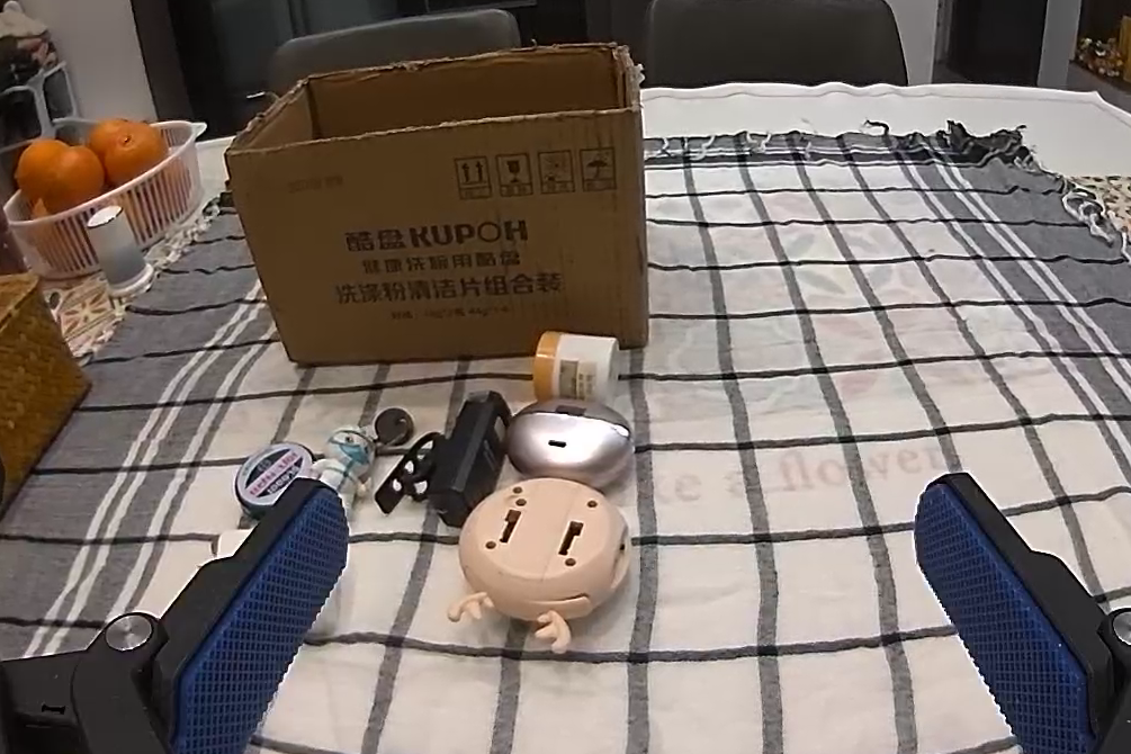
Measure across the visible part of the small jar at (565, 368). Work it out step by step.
True size ≈ 4.1 cm
Opposite edges: (534, 365), (613, 373)
Size in pixels = √((613 - 534)² + (373 - 365)²) = 79 px
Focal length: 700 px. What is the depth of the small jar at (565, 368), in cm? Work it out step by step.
Distance from the camera = focal length · true size / size in pixels = 700 · 4.1 / 79 = 36.3 cm
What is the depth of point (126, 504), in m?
0.308
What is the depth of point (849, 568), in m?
0.276
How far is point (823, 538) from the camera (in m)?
0.291
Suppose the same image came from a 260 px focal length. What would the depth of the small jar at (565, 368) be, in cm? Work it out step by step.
Distance from the camera = focal length · true size / size in pixels = 260 · 4.1 / 79 = 13.5 cm
